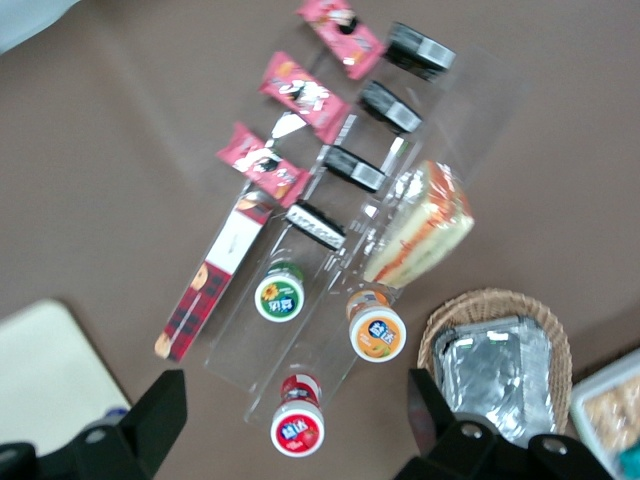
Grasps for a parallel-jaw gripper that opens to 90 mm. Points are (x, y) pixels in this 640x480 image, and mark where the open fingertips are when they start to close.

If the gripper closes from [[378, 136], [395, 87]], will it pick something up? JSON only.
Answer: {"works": true}

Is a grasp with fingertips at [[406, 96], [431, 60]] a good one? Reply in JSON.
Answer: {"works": false, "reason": "misses"}

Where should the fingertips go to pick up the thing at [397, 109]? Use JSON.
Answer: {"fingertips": [[374, 129], [399, 95]]}

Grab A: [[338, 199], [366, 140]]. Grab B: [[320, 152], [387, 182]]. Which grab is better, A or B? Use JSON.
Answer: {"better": "A", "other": "blocked"}

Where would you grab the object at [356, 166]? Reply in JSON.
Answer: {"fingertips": [[342, 189], [363, 151]]}

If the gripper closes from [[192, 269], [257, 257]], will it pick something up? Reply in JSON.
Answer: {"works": false, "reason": "blocked"}

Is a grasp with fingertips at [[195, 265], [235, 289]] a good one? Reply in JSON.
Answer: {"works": true}

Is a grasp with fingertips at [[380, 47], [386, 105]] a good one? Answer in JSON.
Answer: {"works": false, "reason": "finger_hits_object"}

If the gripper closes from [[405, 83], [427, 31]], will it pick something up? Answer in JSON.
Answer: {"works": true}

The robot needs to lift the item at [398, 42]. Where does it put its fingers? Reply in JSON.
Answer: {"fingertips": [[397, 80], [429, 31]]}

